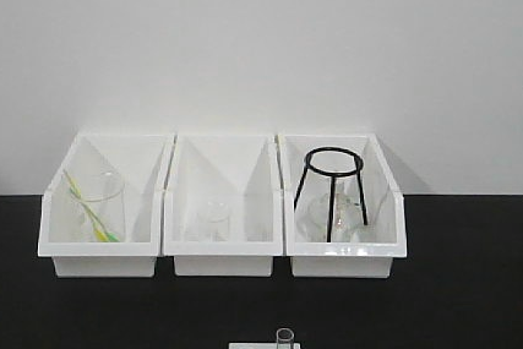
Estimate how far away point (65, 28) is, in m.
0.887
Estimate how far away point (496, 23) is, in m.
0.889
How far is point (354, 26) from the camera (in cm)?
88.3
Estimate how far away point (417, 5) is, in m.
0.875
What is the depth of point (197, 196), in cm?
98.3
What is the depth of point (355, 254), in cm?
76.9
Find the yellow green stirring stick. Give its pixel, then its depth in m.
(99, 227), 0.863 m
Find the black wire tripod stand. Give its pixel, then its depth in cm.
(310, 168), 95.5 cm
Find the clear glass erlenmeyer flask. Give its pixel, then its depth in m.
(334, 216), 0.872 m
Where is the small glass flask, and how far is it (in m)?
(213, 225), 0.897 m
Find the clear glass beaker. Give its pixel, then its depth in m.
(104, 210), 0.935 m
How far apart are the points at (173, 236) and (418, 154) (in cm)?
43.2
